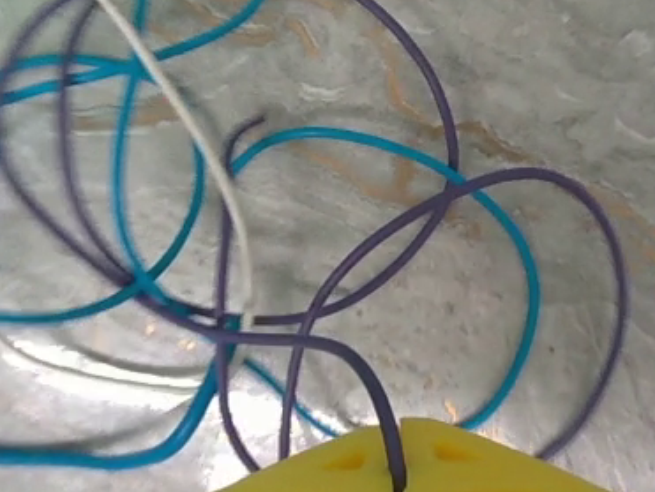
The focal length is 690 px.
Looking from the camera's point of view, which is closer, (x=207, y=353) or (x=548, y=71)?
(x=548, y=71)

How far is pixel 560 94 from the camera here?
0.119 m

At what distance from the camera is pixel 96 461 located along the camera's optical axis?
147 mm

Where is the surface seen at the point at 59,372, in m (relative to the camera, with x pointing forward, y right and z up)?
(0.145, -0.053, -0.025)

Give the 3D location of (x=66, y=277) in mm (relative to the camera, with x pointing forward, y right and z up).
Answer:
(141, -51, -6)

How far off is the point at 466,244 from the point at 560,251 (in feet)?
0.056

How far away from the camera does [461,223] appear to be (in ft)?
0.414

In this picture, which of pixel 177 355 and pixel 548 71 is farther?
pixel 177 355

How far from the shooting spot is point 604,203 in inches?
4.76

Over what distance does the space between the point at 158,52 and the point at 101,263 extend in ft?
0.140

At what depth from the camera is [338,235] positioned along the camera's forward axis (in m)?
0.131

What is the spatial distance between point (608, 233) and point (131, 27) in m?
0.097

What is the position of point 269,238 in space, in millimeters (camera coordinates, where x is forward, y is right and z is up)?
(133, -11, 2)

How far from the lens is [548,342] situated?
127 millimetres

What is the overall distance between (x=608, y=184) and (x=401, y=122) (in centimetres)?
3.9

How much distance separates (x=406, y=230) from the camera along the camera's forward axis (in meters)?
0.128

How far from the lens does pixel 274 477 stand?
7.8 cm

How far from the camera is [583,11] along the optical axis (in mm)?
116

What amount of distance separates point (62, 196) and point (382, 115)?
64 millimetres
